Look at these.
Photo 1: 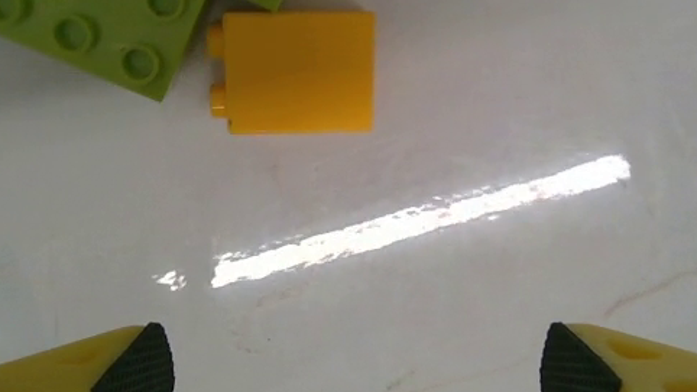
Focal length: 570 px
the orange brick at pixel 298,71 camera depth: 14.6 centimetres
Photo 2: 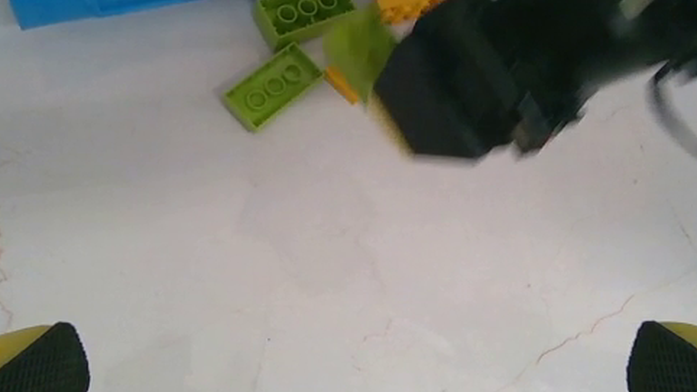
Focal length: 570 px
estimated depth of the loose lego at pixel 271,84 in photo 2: 37.4 centimetres
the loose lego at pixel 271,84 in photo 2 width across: 3.0 centimetres
